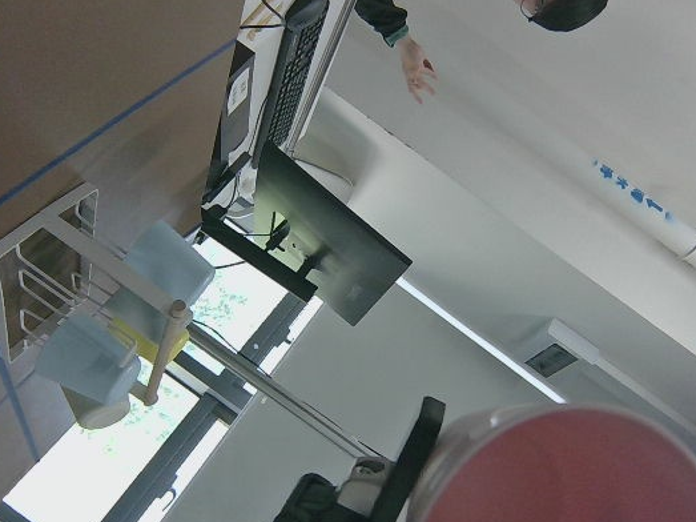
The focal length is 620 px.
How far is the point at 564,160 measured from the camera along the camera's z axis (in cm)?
245.7

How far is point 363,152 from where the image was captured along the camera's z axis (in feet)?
8.320

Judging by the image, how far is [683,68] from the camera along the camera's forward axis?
2366 mm

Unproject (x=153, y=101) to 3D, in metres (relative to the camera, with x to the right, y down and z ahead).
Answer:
(-0.213, -0.174, 0.691)

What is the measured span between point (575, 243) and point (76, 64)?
2.183m

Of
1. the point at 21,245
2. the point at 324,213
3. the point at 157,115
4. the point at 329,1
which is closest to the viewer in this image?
the point at 21,245

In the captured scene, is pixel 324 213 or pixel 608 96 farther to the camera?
pixel 608 96

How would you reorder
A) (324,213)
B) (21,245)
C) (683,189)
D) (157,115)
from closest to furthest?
(21,245) < (157,115) < (324,213) < (683,189)

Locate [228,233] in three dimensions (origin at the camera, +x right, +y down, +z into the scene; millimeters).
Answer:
(-238, -54, 1241)

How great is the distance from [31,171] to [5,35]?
15.6 cm

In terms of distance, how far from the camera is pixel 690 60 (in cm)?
233.4

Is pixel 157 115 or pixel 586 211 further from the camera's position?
pixel 586 211

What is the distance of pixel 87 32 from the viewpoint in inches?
20.42

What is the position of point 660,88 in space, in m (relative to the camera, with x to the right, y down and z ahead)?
(1.251, -0.690, 2.457)

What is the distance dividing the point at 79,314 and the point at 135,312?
7.3cm

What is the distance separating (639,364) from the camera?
251.8 centimetres

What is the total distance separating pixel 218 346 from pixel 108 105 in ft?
2.713

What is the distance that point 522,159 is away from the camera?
2.518 m

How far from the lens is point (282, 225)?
48.57 inches

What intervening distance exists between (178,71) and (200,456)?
221.1cm

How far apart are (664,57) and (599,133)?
0.402m

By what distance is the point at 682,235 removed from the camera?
7.850ft
